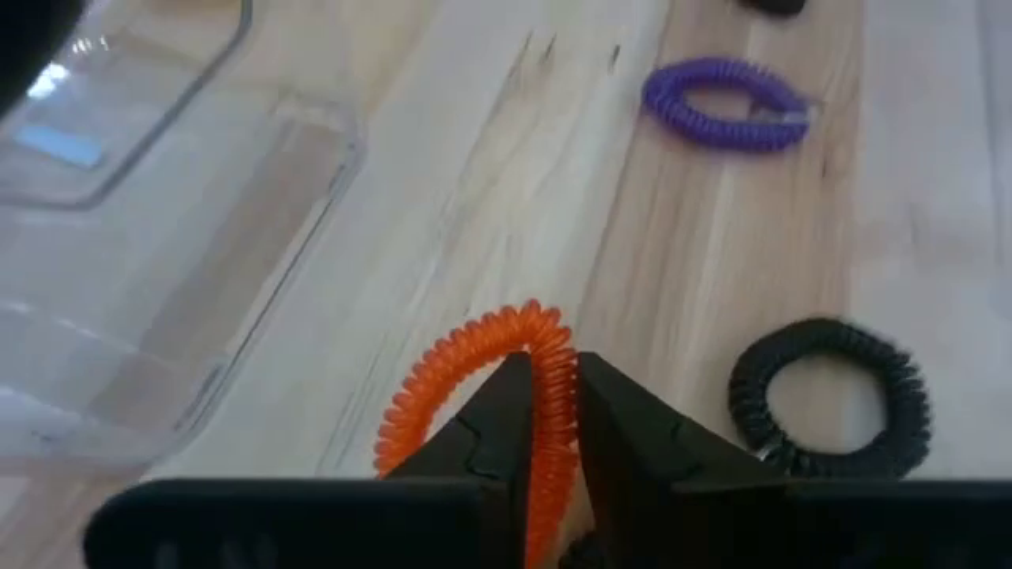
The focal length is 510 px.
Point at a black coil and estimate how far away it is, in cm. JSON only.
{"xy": [894, 452], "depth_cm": 12.9}
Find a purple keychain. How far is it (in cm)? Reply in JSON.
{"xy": [753, 135], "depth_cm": 18.1}
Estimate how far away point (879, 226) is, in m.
0.167
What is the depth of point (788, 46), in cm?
20.7
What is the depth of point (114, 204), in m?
0.180
